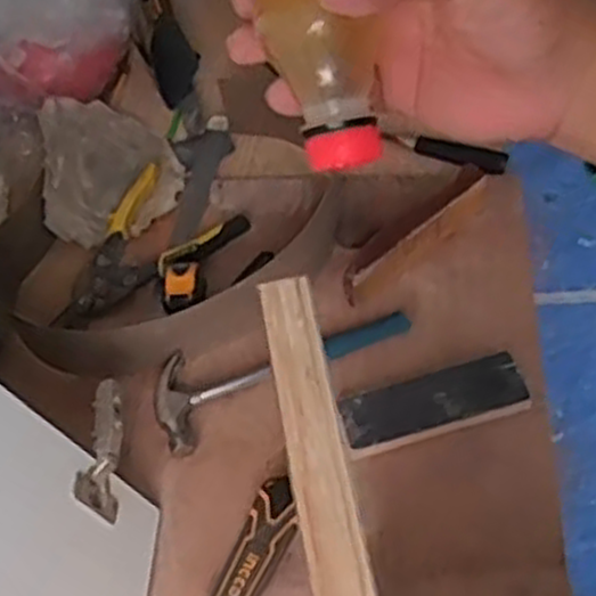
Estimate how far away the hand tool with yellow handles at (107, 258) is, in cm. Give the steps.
Edge pixels: (154, 163), (72, 327)
True size ≈ 19.6 cm
Apparent size = √((154 − 72)² + (327 − 163)²) = 183 px
Focal length ≈ 900 px
Distance from the camera = focal length × true size / apparent size = 900 × 19.6 / 183 = 96.4 cm
